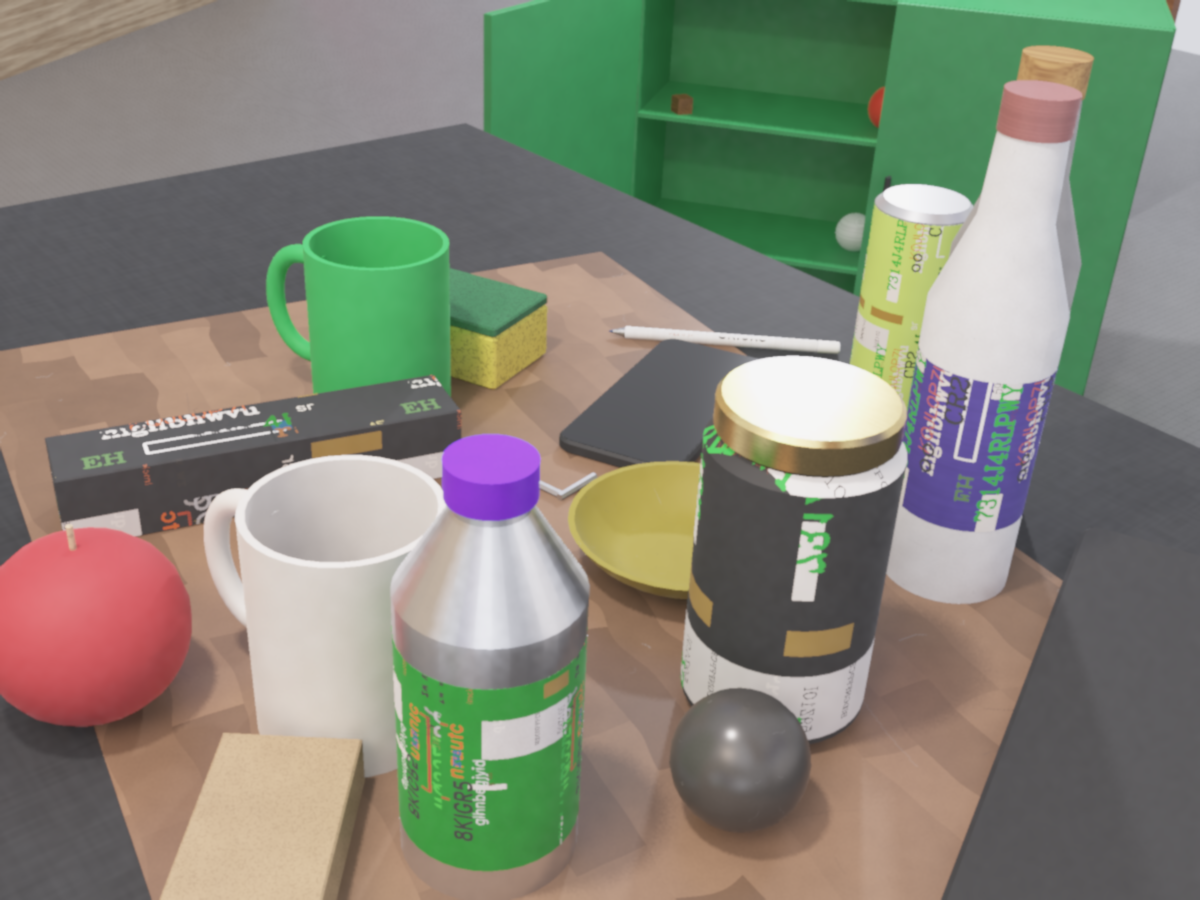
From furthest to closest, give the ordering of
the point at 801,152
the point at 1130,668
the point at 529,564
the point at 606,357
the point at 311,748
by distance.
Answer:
the point at 801,152
the point at 606,357
the point at 1130,668
the point at 311,748
the point at 529,564

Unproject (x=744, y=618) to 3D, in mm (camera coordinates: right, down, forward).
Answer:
(54, 63, 502)

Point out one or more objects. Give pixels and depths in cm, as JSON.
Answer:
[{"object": "ball", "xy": [740, 760], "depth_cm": 46.5}, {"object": "bottle", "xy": [987, 362], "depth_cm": 56.3}]

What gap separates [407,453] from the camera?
683mm

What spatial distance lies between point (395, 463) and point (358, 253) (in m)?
0.260

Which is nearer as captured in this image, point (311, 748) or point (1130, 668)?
point (311, 748)

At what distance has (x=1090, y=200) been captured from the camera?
2.128 metres

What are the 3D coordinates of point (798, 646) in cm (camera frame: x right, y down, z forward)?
(7.4, 7.3, 50.2)

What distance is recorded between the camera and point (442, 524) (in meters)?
0.415

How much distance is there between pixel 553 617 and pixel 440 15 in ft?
15.683

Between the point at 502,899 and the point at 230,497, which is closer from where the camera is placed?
the point at 502,899

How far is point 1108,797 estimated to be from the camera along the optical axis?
1.647 ft

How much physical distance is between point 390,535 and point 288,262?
25.9 centimetres

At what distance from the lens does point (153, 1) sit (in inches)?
178.83

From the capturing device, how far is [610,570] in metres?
0.596

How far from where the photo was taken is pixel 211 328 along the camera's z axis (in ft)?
2.764

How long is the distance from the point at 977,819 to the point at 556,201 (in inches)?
27.36

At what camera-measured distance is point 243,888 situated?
17.07 inches
